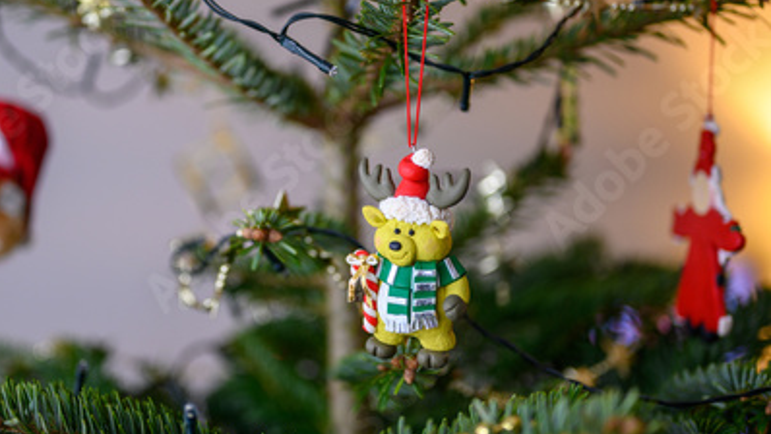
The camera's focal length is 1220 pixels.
Operator: From this vantage point, how far off is the reindeer ornament at pixel [411, 260]? Answer in cm. Digits only.
Robot: 43.2
Operator: If you measured straight from the red santa hat on teddy bear at pixel [12, 140] to the reindeer ornament at pixel [411, 260] with a ruler, what would you get? Answer in cm. Digits only.
Robot: 26.8
Operator: I'd like the distance from the camera to the red santa hat on teddy bear at pixel [12, 140]. Answer in cm. Digits only.
Robot: 62.0
Operator: Find the depth of the spot at pixel [175, 26]. Answer in cm. Digits only.
Robot: 47.9
